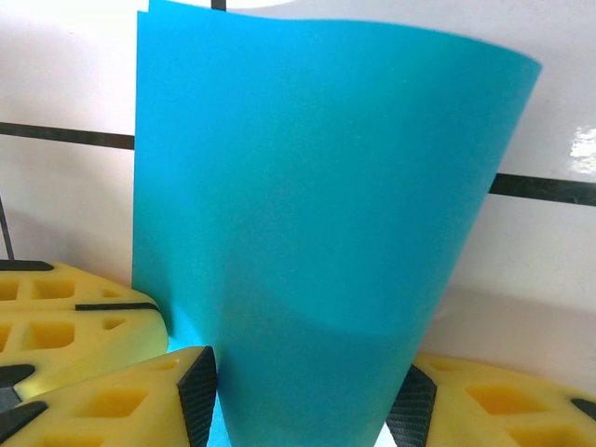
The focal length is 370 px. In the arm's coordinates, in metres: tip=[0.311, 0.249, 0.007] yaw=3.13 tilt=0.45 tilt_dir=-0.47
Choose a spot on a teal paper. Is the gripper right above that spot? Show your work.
Teal paper: pixel (318, 155)
Going straight down, the gripper lands at: (305, 363)
Offset right in the image ≈ 0.010 m
Offset up in the image ≈ 0.053 m
Image right, in the arm's axes = (cos(yaw), sin(yaw)) = (cos(3.13), sin(3.13)) = (-1.000, 0.012)
Image up, in the arm's axes = (-sin(yaw), cos(yaw)) = (-0.012, -1.000)
Move = offset right × image right + offset up × image up = 0.010 × (-1.000, 0.012) + 0.053 × (-0.012, -1.000) = (-0.011, -0.053) m
Goal = tip + move = (0.311, 0.249) + (-0.011, -0.053) = (0.300, 0.196) m
Length of the move = √((-0.011)² + (-0.053)²) = 0.054 m
Lined up (within 0.02 m)? 0.054 ≥ 0.02, so no
